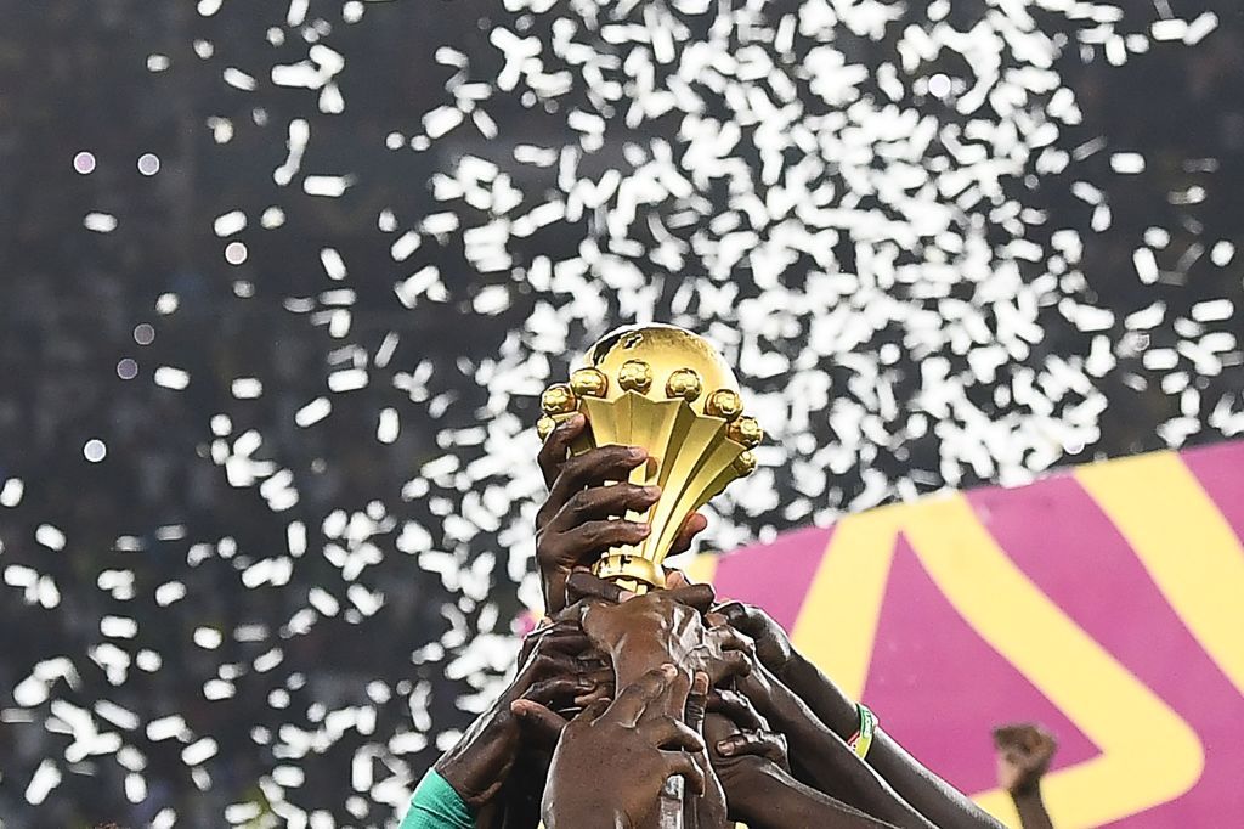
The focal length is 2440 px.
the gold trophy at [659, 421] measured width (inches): 10
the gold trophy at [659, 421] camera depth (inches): 109
